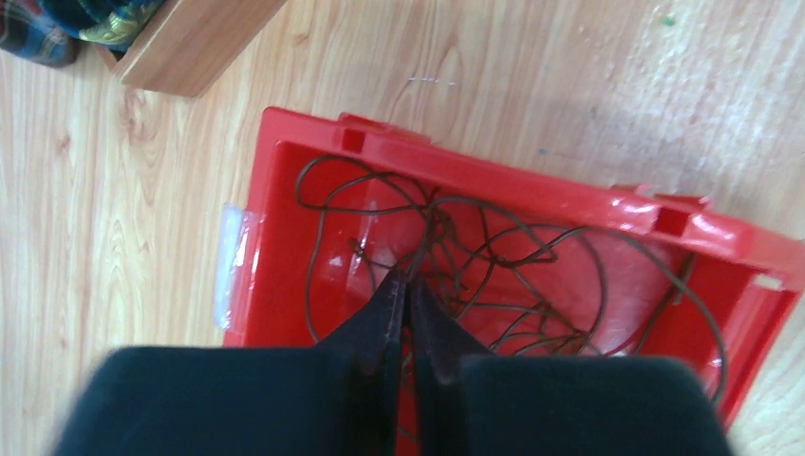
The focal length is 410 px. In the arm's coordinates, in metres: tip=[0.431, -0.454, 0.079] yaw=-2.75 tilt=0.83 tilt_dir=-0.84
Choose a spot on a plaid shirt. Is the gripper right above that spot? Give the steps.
Plaid shirt: at (34, 40)
Where the gripper would land: (444, 261)
Gap right in the picture ~ -0.211 m
Gap up in the picture ~ 0.109 m
Picture right, in the arm's axes = (cos(yaw), sin(yaw)) = (cos(-2.75), sin(-2.75)) = (-0.924, -0.382)
Picture up, in the arm's axes = (-sin(yaw), cos(yaw)) = (0.382, -0.924)
Move = gap right * picture right + gap up * picture up = -0.211 * (-0.924, -0.382) + 0.109 * (0.382, -0.924) = (0.237, -0.020) m
Goal = tip + move = (0.431, -0.454) + (0.237, -0.020) = (0.668, -0.474) m
Distance to move = sqrt(0.237**2 + (-0.020)**2) = 0.238 m
Lined up (within 0.02 m)? 0.238 >= 0.02, so no
